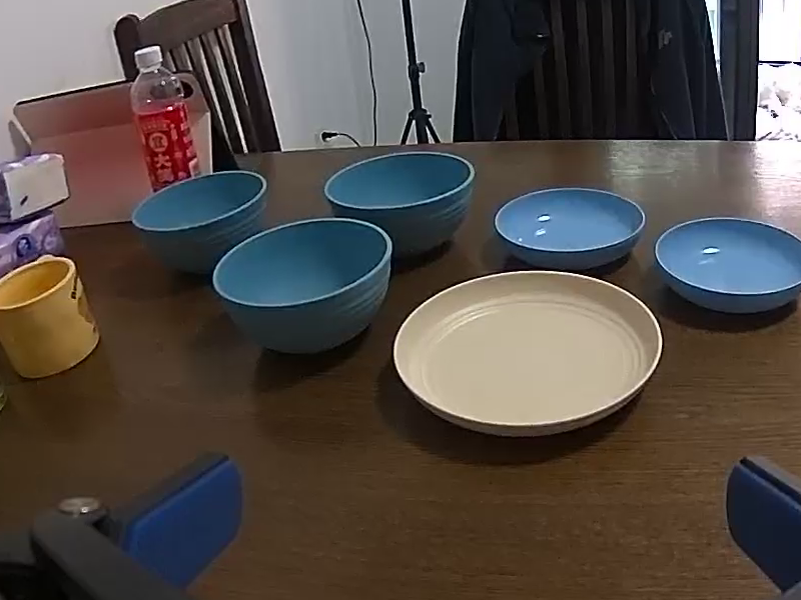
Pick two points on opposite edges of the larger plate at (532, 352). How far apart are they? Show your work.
Actual size ~ 19.7 cm
Edges: (394, 353), (660, 353)
Apparent size = 660 - 394 = 266 px
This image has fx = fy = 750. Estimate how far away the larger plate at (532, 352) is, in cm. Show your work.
Distance = focal length * actual size / apparent size = 750 * 19.7 / 266 = 55.5 cm
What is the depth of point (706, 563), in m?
0.389
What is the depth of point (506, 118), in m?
1.595
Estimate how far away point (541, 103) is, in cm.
159.1
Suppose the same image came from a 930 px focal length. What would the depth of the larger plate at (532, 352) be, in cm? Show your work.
Distance = focal length * actual size / apparent size = 930 * 19.7 / 266 = 68.9 cm
